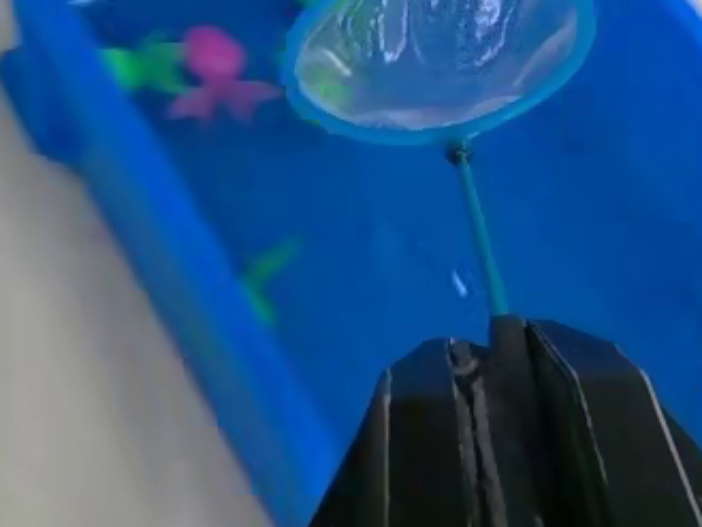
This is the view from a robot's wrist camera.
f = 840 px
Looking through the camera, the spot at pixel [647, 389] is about 7.1 cm away.
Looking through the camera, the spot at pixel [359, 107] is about 20.7 cm away.
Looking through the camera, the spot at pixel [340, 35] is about 21.0 cm away.
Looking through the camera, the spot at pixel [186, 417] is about 24.7 cm away.
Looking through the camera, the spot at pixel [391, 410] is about 7.1 cm away.
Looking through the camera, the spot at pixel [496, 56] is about 20.2 cm away.
